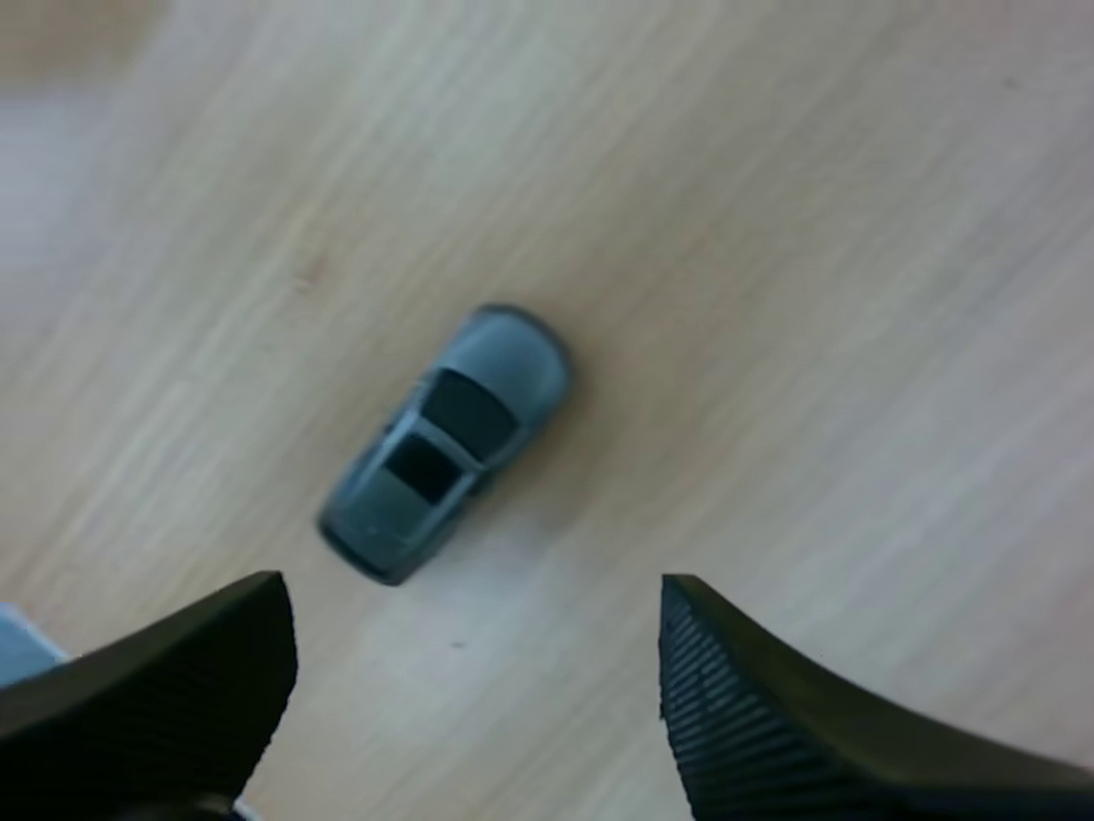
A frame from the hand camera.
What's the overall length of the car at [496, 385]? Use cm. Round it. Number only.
7
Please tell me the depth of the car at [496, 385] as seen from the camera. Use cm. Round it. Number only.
14
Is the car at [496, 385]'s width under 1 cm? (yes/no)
no
